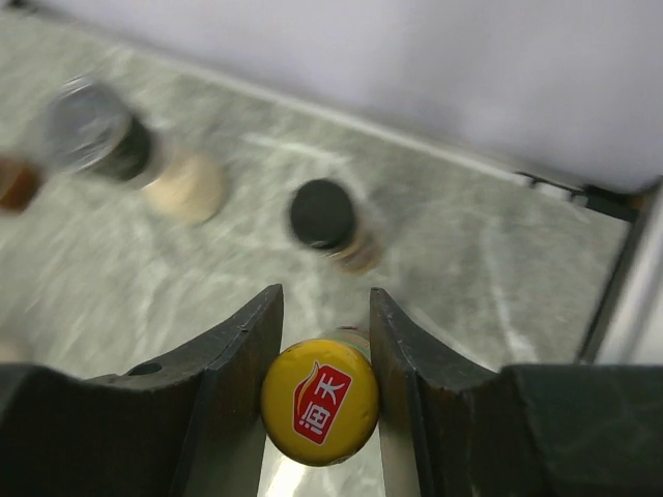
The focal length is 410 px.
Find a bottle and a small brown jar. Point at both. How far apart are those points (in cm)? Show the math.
Bottle: pixel (318, 396), depth ≈ 9.7 cm
Small brown jar: pixel (325, 223), depth ≈ 21.9 cm
Offset across the image ≈ 4.8 cm
Depth offset = 21.9 - 9.7 = 12.2 cm
Straight-line distance = sqrt(offset across the image^2 + depth offset^2) = sqrt(4.8^2 + 12.2^2) = 13.1 cm
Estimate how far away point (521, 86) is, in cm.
25.3
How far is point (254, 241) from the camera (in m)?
0.34
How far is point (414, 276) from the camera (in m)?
0.31
